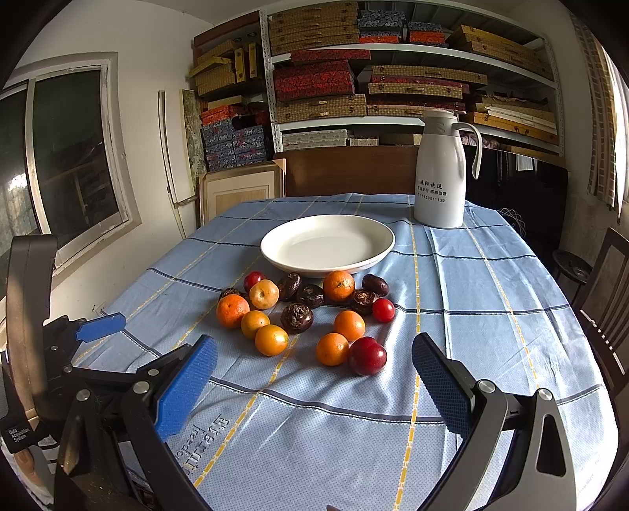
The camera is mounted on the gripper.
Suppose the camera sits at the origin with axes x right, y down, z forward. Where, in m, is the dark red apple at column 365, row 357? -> (0.049, 0.089, 0.224)
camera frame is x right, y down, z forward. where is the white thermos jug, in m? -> (0.294, -0.221, 0.491)
